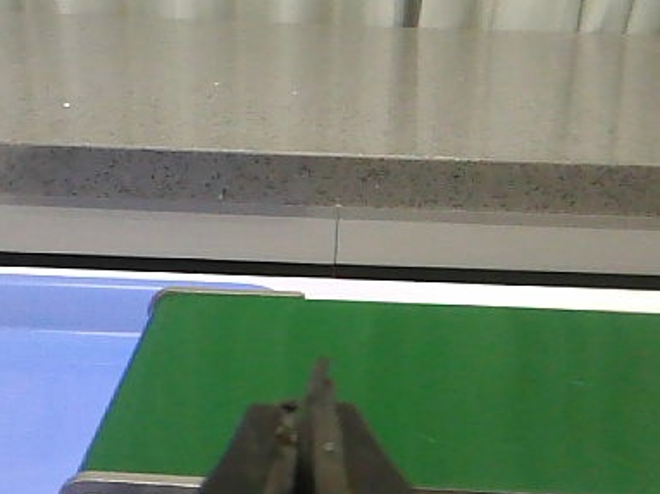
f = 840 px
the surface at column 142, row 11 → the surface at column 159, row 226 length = 25 inches
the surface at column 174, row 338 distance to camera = 16 inches
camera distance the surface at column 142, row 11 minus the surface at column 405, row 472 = 33 inches
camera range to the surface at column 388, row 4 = 45 inches
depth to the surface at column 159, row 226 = 25 inches
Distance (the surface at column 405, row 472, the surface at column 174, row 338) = 5 inches
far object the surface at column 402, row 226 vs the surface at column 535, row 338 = the surface at column 402, row 226
